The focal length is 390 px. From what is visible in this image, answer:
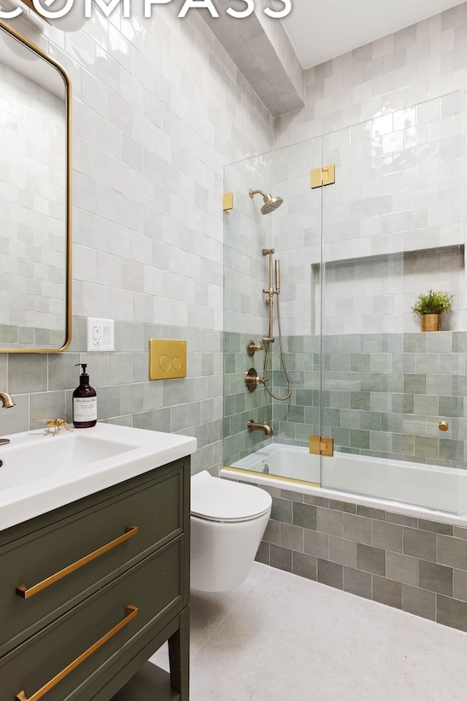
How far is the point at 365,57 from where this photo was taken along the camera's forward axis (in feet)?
8.47

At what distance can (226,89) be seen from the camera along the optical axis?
89.8 inches

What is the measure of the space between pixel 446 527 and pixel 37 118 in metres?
2.11

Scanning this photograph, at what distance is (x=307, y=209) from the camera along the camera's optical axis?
229cm

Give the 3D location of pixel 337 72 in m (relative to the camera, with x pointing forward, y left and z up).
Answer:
(2.66, -0.70, 1.88)

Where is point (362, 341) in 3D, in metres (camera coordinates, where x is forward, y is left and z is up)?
(2.16, -0.70, 0.05)

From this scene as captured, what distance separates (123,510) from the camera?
87 cm

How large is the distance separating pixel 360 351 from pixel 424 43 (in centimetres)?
195

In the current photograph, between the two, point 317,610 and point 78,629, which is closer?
point 78,629

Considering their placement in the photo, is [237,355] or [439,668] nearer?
[439,668]

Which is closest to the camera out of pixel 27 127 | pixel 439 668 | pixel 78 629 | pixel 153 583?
pixel 78 629

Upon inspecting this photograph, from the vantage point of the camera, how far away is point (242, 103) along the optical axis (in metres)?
2.46

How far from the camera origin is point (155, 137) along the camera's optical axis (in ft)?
5.55

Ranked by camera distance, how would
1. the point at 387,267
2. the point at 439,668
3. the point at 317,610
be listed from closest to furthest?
the point at 439,668 → the point at 317,610 → the point at 387,267

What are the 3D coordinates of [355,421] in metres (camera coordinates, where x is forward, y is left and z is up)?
(2.14, -0.66, -0.38)

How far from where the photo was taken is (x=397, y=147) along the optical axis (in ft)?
6.67

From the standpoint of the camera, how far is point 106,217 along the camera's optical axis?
1442mm

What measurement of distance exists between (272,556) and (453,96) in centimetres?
244

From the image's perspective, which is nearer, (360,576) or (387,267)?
(360,576)

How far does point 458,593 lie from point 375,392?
918 mm

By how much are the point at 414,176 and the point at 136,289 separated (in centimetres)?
156

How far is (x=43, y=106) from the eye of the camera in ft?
3.93

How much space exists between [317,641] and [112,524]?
3.79ft
